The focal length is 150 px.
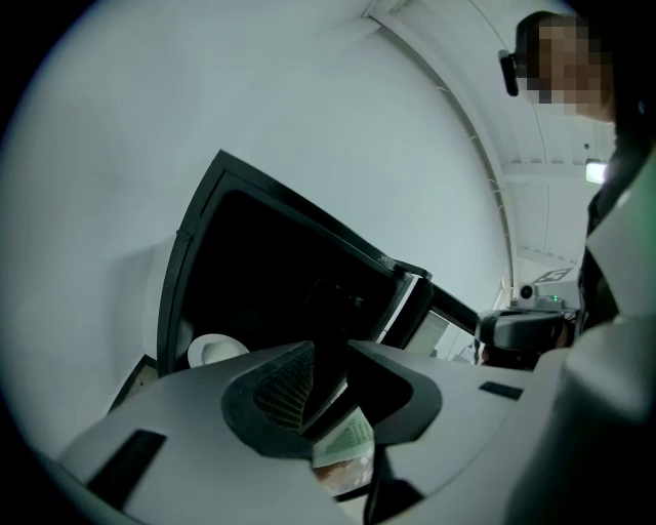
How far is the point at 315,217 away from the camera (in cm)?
19.8

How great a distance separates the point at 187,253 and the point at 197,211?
0.169 feet

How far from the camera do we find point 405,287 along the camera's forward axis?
28.2 cm

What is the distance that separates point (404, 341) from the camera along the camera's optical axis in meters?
0.24

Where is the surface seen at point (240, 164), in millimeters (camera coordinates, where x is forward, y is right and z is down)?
(147, -104, -115)

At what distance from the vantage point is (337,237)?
0.715 ft

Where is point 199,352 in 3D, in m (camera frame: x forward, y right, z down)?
(0.236, -0.269, 0.184)

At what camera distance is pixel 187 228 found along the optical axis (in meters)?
0.14

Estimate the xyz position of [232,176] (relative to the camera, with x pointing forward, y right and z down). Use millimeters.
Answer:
(147, -112, -99)

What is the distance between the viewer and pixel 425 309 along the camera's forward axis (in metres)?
0.24

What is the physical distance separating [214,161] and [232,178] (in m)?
0.03

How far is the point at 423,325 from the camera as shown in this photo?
26.1cm

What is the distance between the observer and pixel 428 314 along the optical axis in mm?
257

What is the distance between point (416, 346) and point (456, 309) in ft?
0.35

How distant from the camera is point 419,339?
0.872 feet

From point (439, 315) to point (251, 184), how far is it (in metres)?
0.37
